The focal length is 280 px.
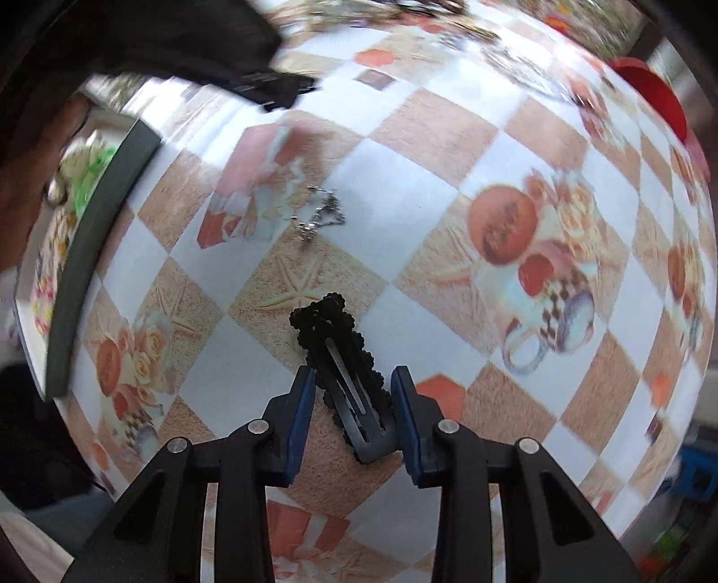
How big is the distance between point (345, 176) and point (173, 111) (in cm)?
20.0

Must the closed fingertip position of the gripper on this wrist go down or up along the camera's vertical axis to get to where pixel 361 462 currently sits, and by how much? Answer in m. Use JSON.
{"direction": "down", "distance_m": 0.044}

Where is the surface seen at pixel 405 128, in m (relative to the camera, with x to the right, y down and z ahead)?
(0.033, -0.111, 0.144)

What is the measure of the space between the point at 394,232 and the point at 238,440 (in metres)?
0.118

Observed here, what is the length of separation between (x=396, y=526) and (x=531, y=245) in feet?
0.597

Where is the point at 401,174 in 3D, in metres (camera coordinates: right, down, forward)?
(0.028, -0.075, 0.142)

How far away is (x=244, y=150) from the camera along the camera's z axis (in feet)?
0.511

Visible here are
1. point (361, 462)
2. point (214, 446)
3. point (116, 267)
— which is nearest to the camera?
point (214, 446)

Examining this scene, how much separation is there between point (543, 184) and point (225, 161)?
0.211 metres

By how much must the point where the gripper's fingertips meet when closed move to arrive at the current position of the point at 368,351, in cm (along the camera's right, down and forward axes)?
(0.7, -1.4, 0.6)

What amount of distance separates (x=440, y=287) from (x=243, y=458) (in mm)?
115

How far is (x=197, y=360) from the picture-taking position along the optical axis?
0.480ft

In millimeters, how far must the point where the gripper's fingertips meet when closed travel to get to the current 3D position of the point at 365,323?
30

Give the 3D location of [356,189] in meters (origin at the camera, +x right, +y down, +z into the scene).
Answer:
(0.003, -0.065, 0.144)

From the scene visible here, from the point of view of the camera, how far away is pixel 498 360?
12.7cm

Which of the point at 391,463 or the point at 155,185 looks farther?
the point at 155,185

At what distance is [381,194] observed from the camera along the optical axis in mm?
142

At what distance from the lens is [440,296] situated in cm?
13.4

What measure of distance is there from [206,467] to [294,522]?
114 millimetres

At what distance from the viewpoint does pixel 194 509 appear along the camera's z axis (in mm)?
48

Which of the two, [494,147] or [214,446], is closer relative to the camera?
[214,446]

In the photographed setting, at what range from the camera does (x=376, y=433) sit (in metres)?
0.118

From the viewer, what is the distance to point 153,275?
0.156 meters

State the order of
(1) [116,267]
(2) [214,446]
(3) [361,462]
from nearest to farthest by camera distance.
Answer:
(2) [214,446]
(3) [361,462]
(1) [116,267]

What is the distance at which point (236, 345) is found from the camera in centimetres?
14.4

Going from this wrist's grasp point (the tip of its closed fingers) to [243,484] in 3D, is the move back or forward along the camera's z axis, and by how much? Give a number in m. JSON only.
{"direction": "back", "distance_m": 0.078}

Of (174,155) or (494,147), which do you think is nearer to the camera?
(494,147)
